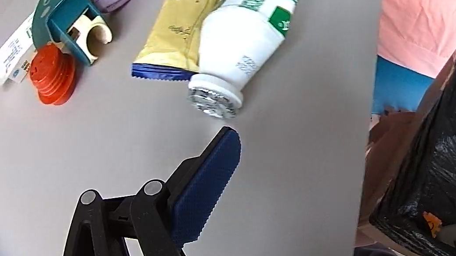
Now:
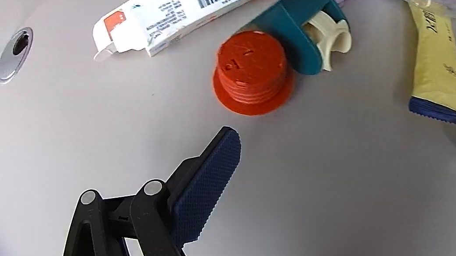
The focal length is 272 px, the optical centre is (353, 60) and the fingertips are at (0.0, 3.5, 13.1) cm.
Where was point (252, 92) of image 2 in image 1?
[42, 86]
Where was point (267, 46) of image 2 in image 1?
[50, 53]
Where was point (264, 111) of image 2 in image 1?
[54, 100]
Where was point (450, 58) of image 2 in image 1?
[185, 19]
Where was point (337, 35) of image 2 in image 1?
[89, 30]
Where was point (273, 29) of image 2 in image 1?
[57, 39]
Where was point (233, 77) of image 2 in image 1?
[35, 79]
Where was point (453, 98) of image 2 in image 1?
[172, 55]
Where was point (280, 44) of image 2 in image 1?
[59, 49]
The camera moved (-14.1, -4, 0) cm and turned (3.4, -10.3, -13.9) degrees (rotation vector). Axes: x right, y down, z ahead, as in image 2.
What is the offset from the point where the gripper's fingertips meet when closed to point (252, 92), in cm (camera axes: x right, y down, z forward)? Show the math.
In image 1: (42, 86)
Lens distortion: too large to triangulate
Depth by eye ≈ 12.2 cm
Right of the camera ≈ -4.8 cm
Down from the camera ≈ 1.5 cm
Offset = (right, down, depth) - fingertips = (-4.8, 1.5, 12.2) - (0.0, 3.5, 13.1) = (-4.8, -2.0, -0.9) cm
Between the fingers? no
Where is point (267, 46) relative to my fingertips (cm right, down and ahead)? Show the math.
In image 1: (50, 53)
Lens distortion: too large to triangulate
Depth by eye ≈ 13.3 cm
Right of the camera = (x - centre x) × depth / focal length = (267 - 353) × 13.3 / 272 = -4.2 cm
Down from the camera = (y - centre y) × depth / focal length = (46 - 60) × 13.3 / 272 = -0.7 cm
Offset = (right, down, depth) - fingertips = (-4.2, -0.7, 13.3) - (0.0, 3.5, 13.1) = (-4.2, -4.2, 0.2) cm
Between the fingers? no
